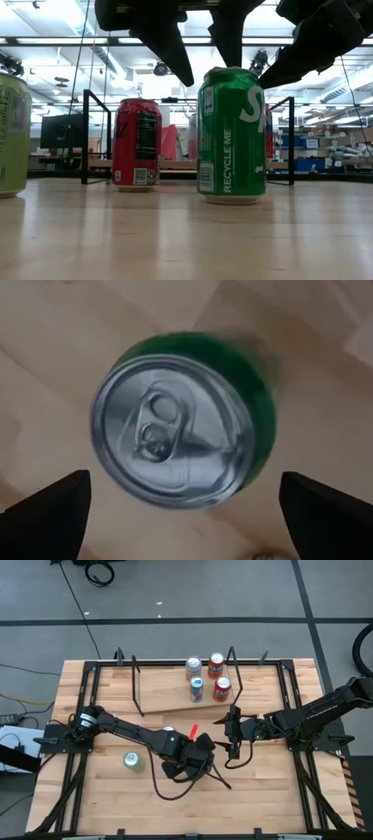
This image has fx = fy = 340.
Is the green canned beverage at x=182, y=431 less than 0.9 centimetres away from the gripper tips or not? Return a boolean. False
